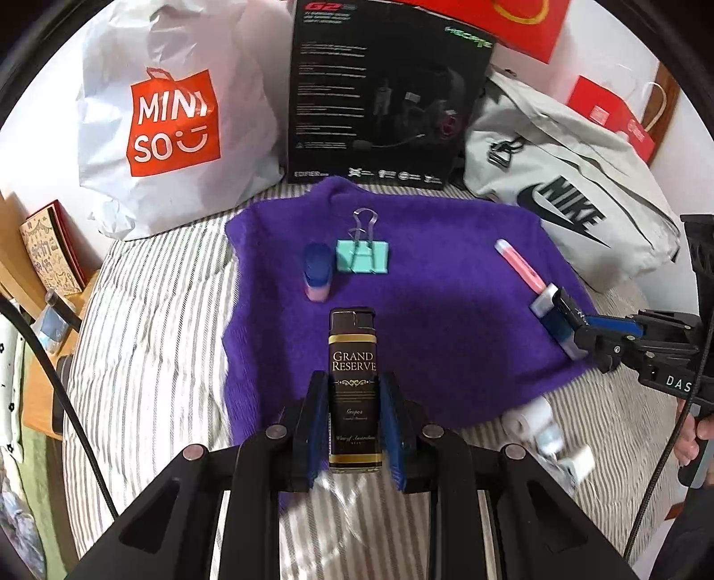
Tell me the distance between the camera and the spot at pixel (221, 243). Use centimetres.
24.0 centimeters.

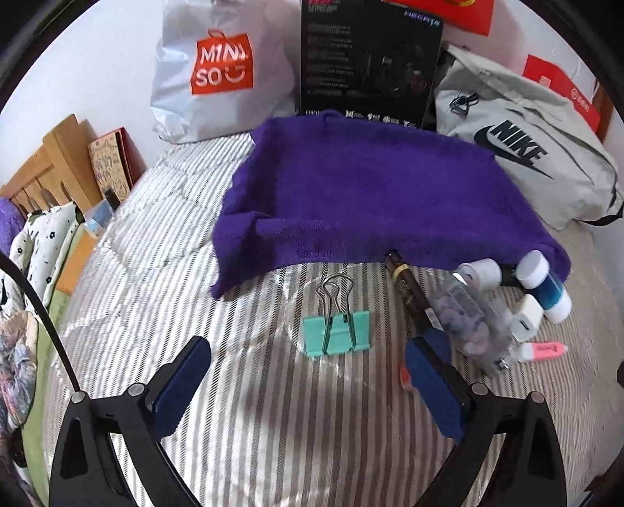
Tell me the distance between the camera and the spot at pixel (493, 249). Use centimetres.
15.6 centimeters.

